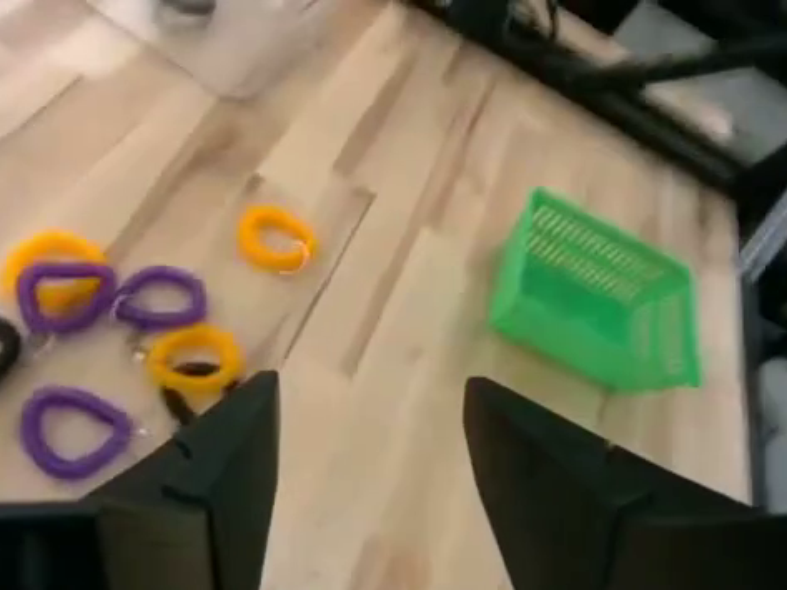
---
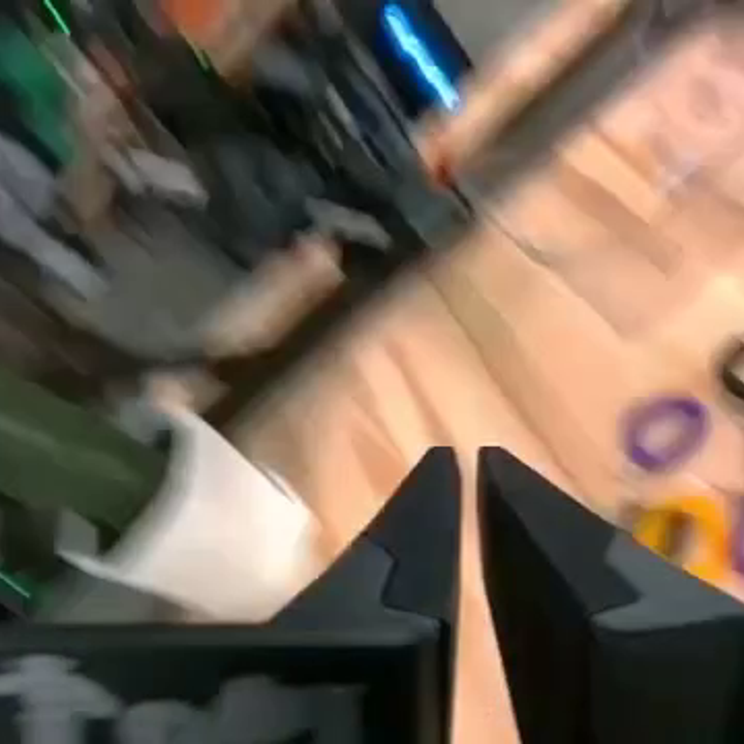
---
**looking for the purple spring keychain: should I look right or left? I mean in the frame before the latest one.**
left

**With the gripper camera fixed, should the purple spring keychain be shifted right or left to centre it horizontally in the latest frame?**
left

